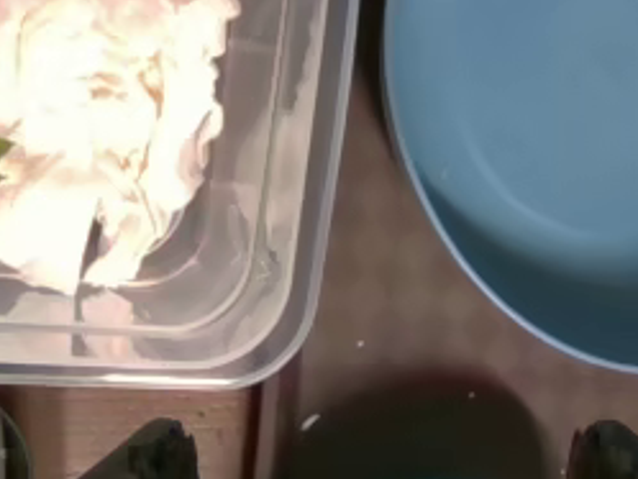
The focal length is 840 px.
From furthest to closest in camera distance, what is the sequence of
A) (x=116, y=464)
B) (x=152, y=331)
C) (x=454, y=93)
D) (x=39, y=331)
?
(x=454, y=93) > (x=152, y=331) > (x=39, y=331) > (x=116, y=464)

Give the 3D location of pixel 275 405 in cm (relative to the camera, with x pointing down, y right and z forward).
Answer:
(5.2, -1.3, 27.0)

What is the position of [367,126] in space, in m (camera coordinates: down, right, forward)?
(-0.039, 0.017, 0.283)

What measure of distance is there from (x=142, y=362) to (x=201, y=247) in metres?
0.096

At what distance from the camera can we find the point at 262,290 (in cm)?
18.6

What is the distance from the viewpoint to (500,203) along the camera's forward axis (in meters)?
0.295

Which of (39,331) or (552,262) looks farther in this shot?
(552,262)

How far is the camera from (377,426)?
287 millimetres

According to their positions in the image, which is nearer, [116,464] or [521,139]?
[116,464]

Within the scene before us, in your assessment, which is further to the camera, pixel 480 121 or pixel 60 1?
pixel 480 121

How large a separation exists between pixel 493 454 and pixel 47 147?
185 millimetres

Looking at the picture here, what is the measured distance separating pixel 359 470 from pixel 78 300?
11.1 cm

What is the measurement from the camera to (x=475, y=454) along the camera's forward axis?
297mm

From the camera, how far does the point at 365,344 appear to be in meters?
0.284

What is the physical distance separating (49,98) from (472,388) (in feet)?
0.565

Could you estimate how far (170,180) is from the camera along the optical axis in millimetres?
240

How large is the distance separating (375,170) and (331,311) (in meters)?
0.050

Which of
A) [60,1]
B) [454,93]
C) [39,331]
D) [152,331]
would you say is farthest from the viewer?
[454,93]

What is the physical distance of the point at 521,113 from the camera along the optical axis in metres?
0.296

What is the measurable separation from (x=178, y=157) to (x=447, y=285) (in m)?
0.108

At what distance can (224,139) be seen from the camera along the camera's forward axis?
0.255 metres

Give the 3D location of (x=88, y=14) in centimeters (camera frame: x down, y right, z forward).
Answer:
(-5.5, -5.6, 20.5)

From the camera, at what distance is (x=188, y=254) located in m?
0.265
